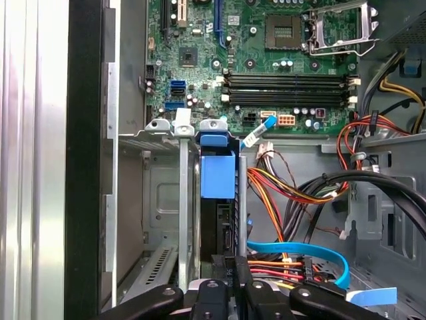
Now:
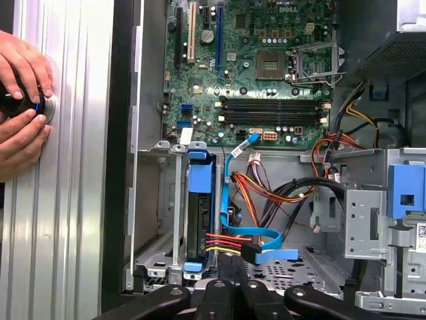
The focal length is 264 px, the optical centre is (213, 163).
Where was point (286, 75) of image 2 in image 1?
[303, 45]
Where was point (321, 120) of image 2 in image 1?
[351, 99]
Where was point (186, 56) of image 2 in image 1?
[175, 17]
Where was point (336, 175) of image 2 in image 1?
[375, 167]
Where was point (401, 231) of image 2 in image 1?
out of view
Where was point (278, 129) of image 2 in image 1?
[296, 111]
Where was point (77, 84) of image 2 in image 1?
[26, 55]
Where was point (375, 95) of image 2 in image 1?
[406, 71]
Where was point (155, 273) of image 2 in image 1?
out of view
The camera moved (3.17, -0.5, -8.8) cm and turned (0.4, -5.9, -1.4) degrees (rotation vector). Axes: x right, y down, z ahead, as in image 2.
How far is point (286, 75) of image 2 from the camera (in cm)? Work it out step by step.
In image 1: (303, 45)
Lens distortion: small
Corrected for the turn = (303, 45) rotated by (-0.4, 5.9, 1.4) degrees = (337, 45)
Parallax in x = 337 − 286 = 51 px
Pixels from centre = 337 − 213 = 124 px
Depth = (focal length × move right − pixels from centre × move ahead) ÷ parallax = (264 × 3.17 − 124 × (-8.8)) ÷ 51 = (836.88 − (-1091.2)) ÷ 51 = 1928.08 ÷ 51 = 37.8 cm
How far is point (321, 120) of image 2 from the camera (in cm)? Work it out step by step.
In image 1: (351, 99)
Lens distortion: small
Corrected for the turn = (351, 99) rotated by (-0.4, 5.9, 1.4) degrees = (389, 101)
Parallax in x = 389 − 321 = 68 px
Pixels from centre = 389 − 213 = 176 px
Depth = (focal length × move right − pixels from centre × move ahead) ÷ parallax = (264 × 3.17 − 176 × (-8.8)) ÷ 68 = (836.88 − (-1548.8)) ÷ 68 = 2385.68 ÷ 68 = 35.1 cm
